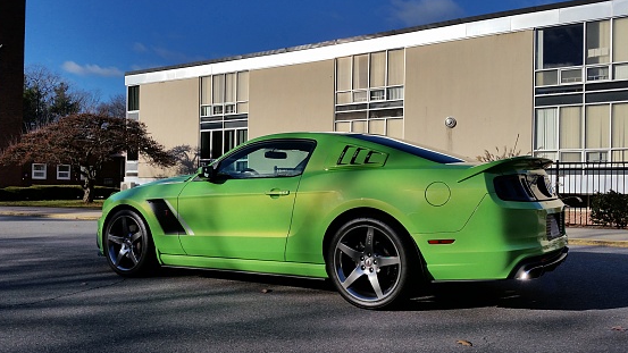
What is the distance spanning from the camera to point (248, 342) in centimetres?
384

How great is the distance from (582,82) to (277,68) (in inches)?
549

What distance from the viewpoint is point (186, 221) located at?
5732 millimetres

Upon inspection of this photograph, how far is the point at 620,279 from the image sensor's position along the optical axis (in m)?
6.33

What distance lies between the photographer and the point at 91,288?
5.58 meters

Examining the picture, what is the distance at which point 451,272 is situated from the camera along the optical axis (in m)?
4.43

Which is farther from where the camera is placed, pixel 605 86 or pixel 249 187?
pixel 605 86

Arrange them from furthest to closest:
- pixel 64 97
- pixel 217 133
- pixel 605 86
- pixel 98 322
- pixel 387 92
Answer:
pixel 64 97, pixel 217 133, pixel 387 92, pixel 605 86, pixel 98 322

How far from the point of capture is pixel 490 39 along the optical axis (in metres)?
21.9

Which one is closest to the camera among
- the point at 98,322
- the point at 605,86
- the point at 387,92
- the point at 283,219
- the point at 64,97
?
the point at 98,322

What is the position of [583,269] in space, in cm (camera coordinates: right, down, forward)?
(328, 114, 706)

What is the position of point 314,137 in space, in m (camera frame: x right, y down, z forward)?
(0.00, -0.36, 5.37)

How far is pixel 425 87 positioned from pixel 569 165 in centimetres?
641

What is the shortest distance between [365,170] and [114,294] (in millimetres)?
2587

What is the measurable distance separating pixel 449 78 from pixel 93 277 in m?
19.0

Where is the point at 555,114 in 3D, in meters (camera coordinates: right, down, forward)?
(8.62, -2.23, 20.66)

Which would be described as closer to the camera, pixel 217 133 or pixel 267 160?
pixel 267 160

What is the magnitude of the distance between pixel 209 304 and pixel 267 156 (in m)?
1.57

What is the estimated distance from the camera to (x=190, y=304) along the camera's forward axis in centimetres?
494

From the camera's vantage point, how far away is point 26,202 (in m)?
28.8

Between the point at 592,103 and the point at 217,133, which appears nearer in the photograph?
the point at 592,103

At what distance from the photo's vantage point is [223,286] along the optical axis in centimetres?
576

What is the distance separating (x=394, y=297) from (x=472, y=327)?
2.10ft
